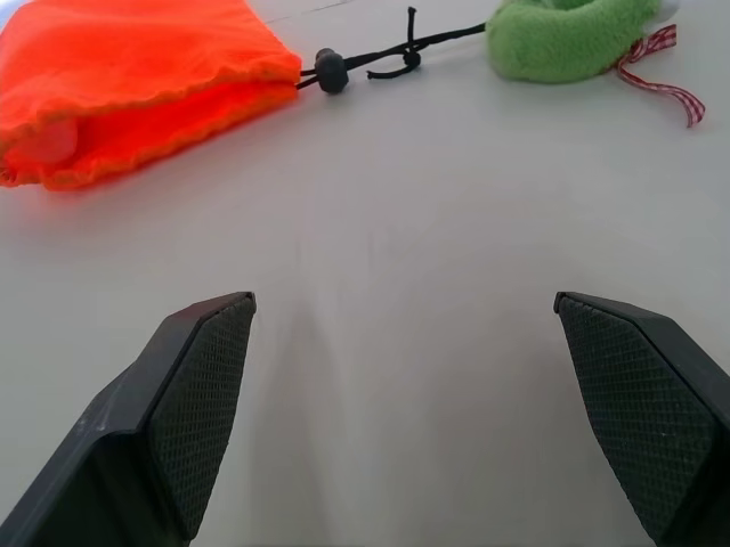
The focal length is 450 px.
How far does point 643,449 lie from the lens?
2.75 inches

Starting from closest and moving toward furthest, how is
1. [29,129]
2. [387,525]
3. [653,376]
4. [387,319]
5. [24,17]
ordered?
[653,376], [387,525], [387,319], [29,129], [24,17]

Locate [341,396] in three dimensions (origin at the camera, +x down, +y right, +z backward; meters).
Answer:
(0.030, -0.006, -0.112)

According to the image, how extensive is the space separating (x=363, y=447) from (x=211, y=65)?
170 millimetres

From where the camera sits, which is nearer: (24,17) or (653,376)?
(653,376)

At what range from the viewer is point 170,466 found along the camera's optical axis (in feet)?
0.20

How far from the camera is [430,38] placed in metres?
0.21

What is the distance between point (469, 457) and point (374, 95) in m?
0.16

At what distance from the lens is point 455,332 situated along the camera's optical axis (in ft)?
0.38

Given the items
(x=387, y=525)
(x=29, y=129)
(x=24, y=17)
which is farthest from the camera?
(x=24, y=17)

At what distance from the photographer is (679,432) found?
6.2 centimetres

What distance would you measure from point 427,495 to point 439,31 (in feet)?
0.69

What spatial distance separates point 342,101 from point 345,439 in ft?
0.48

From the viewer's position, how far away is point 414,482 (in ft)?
0.31

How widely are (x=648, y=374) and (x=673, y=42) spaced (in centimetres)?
17.5

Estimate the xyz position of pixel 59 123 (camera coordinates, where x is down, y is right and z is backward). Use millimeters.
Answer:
(-60, -122, -177)

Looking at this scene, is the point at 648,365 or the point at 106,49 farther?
the point at 106,49

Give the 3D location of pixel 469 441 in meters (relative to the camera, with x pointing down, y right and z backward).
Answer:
(0.037, 0.023, -0.098)

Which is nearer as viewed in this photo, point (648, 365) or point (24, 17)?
point (648, 365)

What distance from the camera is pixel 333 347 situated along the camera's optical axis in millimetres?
121

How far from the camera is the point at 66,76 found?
187mm

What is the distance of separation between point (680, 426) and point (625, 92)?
15.2 cm

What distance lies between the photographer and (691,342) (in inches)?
2.75
